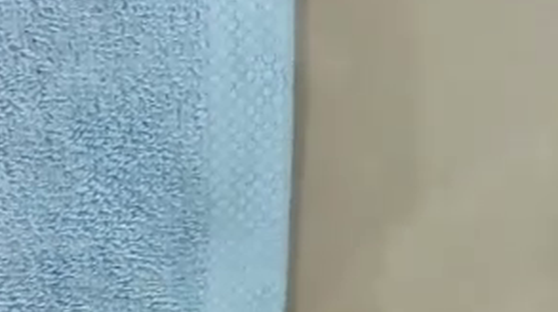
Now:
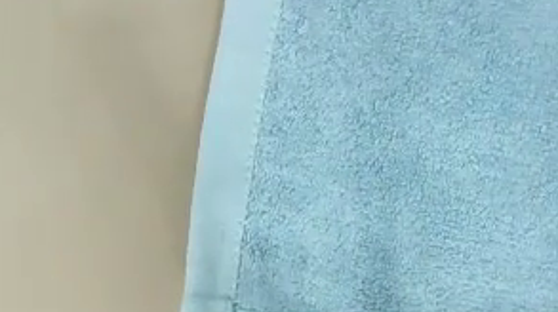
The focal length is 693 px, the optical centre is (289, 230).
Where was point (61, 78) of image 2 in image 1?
out of view
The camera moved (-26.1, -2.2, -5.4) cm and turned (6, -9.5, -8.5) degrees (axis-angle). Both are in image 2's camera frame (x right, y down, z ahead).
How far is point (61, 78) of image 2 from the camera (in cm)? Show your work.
Same point in image 1: out of view, so can't triangulate
Depth ≈ 21.7 cm
